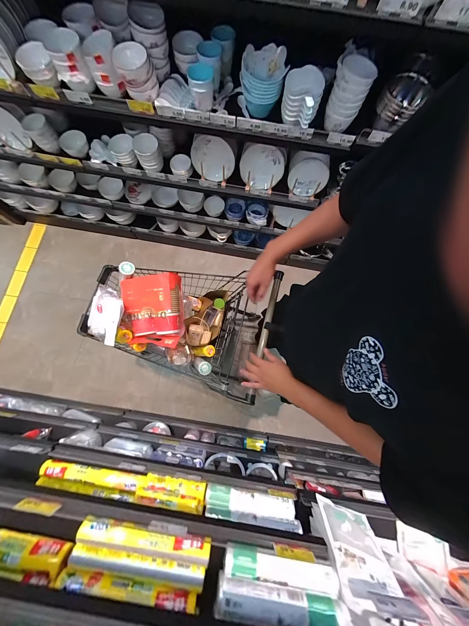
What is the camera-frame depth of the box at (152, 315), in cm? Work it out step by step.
Edges: (165, 272), (165, 347)
Real size across the line of sight ≈ 31.6 cm
Apparent size = 347 - 272 = 75 px
Focal length ≈ 210 px
Distance from the camera = focal length * real size / apparent size = 210 * 31.6 / 75 = 88.5 cm
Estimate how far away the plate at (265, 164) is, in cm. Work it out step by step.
Edges: (262, 144), (262, 192)
Real size across the line of sight ≈ 22.1 cm
Apparent size = 192 - 144 = 48 px
Distance from the camera = focal length * real size / apparent size = 210 * 22.1 / 48 = 96.7 cm
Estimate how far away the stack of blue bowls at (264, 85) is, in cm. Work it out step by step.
Edges: (271, 43), (261, 119)
Real size across the line of sight ≈ 28.0 cm
Apparent size = sqrt((271 - 261)^2 + (119 - 43)^2) = 77 px
Distance from the camera = focal length * real size / apparent size = 210 * 28.0 / 77 = 76.4 cm
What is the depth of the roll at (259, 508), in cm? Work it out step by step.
Edges: (205, 504), (300, 522)
Real size across the line of sight ≈ 32.0 cm
Apparent size = sqrt((300 - 205)^2 + (522 - 504)^2) = 97 px
Distance from the camera = focal length * real size / apparent size = 210 * 32.0 / 97 = 69.3 cm
